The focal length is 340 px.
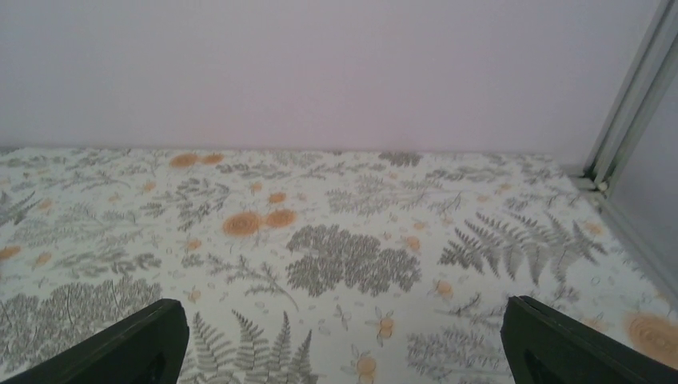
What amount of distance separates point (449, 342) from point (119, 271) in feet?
0.969

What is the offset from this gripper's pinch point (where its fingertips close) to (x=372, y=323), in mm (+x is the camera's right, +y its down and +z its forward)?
(22, 65, 169)

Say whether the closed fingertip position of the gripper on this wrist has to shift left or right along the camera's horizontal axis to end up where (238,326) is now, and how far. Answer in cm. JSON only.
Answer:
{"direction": "left", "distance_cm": 8.1}

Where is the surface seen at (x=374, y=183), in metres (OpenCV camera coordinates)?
(0.041, -0.014, 0.418)

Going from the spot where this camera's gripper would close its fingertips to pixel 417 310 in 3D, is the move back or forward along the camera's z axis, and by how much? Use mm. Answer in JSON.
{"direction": "forward", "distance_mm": 176}

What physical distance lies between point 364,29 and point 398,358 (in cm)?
33.5

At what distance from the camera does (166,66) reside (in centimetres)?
43.6

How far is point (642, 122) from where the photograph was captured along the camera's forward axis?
38.0cm

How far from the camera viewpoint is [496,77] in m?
0.406

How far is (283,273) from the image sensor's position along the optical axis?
30.8cm

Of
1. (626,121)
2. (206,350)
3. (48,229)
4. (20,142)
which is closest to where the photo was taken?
(206,350)

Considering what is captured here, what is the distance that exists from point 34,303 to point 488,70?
20.03 inches

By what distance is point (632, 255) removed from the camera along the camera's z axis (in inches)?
12.64

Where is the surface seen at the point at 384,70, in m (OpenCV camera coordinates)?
(0.053, -0.150, 0.414)

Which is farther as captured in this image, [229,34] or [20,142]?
[20,142]

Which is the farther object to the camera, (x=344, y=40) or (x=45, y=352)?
(x=344, y=40)

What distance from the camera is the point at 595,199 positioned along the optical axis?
408mm

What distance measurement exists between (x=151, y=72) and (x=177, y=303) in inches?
17.57

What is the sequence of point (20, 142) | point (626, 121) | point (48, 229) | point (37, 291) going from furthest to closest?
point (20, 142)
point (626, 121)
point (48, 229)
point (37, 291)

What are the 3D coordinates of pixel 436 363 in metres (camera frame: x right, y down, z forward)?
(0.067, 0.117, 0.236)

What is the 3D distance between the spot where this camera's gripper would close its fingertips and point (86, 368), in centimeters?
5.9

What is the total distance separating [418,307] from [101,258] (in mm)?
303

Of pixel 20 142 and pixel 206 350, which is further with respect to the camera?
pixel 20 142

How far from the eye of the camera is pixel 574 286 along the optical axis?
28.5 centimetres

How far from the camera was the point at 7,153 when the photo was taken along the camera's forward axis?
1.697 ft

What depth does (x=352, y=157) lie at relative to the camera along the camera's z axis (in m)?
0.470

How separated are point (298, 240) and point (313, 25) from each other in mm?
242
